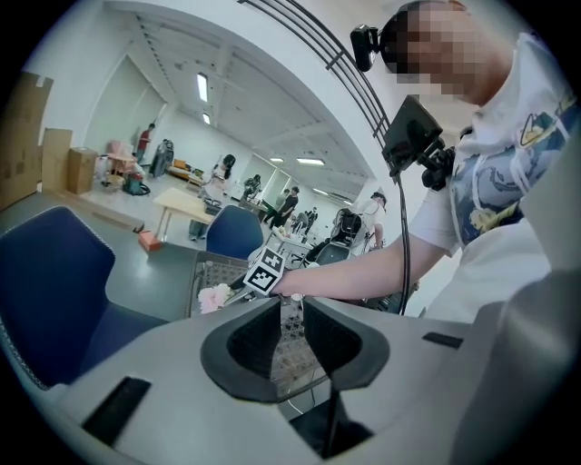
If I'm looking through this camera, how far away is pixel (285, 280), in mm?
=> I'd estimate 321 millimeters.
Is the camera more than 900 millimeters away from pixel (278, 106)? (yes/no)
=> Yes
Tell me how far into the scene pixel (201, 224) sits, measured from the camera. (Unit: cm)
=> It's roughly 207.3 centimeters from the lens.
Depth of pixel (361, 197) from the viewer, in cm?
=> Its depth is about 278.5 centimeters.
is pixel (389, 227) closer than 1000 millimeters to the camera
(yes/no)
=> No
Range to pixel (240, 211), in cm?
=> It's roughly 101.6 centimeters from the lens.
